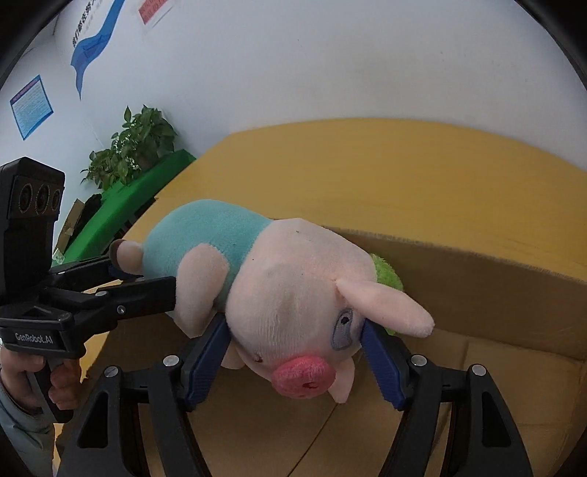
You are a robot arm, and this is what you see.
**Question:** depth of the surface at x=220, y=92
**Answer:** ~60.7 centimeters.

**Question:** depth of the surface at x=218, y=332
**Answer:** ~9.3 centimeters.

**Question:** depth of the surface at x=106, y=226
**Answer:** ~70.5 centimeters.

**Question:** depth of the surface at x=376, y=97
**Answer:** ~43.5 centimeters.

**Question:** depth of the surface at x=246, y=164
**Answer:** ~45.9 centimeters.

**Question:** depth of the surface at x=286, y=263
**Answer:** ~9.2 centimeters.

